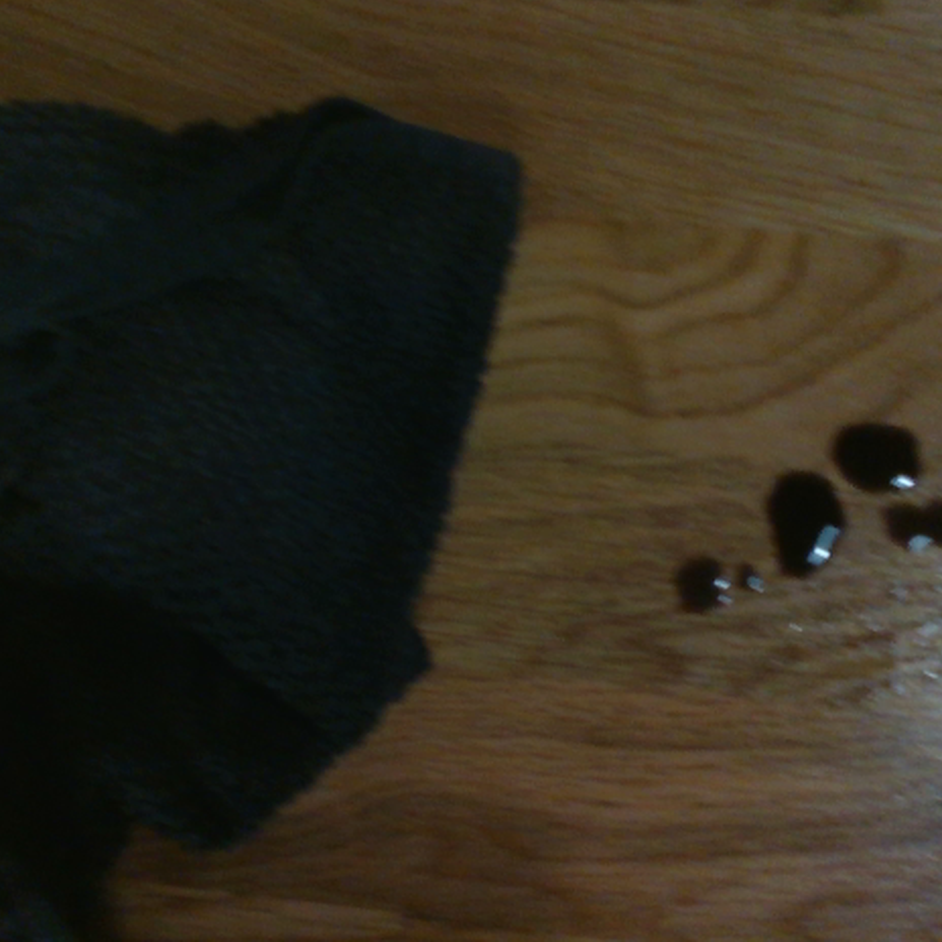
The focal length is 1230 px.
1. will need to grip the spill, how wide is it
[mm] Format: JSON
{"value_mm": 15}
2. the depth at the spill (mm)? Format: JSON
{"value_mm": 258}
